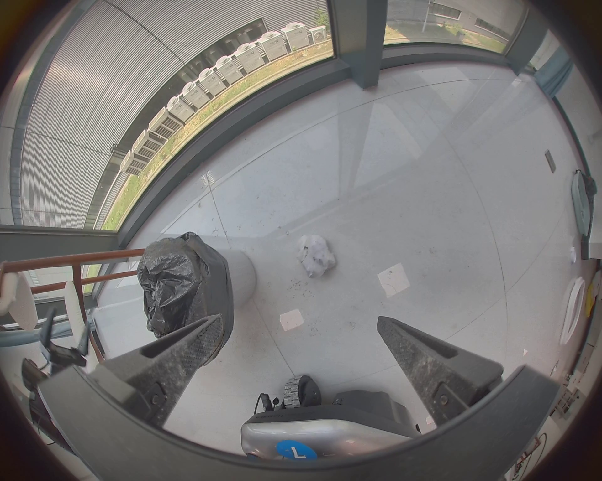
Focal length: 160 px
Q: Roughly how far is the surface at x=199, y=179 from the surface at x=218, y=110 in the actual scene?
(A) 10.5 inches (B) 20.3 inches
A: (A)
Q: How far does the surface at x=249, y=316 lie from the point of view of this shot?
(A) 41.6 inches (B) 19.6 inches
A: (B)
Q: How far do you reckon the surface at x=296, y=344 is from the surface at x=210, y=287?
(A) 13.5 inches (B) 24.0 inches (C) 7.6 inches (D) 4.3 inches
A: (A)
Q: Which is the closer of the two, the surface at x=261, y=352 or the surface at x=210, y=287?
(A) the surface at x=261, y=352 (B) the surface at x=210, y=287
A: (B)
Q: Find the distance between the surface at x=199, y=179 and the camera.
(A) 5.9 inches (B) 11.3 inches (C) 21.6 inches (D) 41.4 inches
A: (C)
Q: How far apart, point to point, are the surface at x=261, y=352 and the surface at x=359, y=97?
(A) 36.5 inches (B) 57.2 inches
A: (A)
